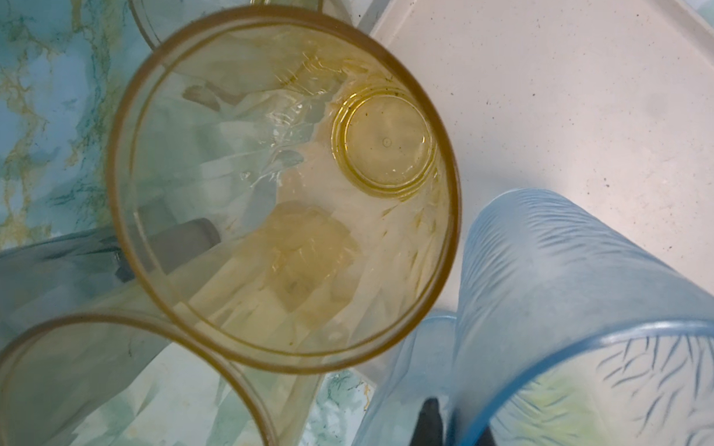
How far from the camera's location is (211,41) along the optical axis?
95 mm

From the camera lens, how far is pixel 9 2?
0.876ft

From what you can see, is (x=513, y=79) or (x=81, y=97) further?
(x=81, y=97)

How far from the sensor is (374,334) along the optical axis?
10.7cm

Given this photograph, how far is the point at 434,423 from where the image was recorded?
0.083 metres

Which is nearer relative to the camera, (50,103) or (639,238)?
(639,238)

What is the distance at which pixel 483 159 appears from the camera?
215 millimetres

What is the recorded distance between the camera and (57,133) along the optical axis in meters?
0.283

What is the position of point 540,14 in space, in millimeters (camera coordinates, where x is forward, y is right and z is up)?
(186, 97, 104)

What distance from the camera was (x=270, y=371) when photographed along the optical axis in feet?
0.367

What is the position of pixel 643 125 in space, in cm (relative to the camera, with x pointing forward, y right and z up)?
(18.6, 15.9, 5.0)

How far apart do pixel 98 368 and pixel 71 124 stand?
0.180 meters

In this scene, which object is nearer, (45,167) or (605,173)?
(605,173)

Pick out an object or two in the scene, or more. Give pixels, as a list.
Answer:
- frosted blue tumbler (653, 384)

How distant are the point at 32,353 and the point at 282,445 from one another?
70 millimetres

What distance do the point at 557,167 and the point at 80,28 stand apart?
0.931ft

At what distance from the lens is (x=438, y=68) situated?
209mm
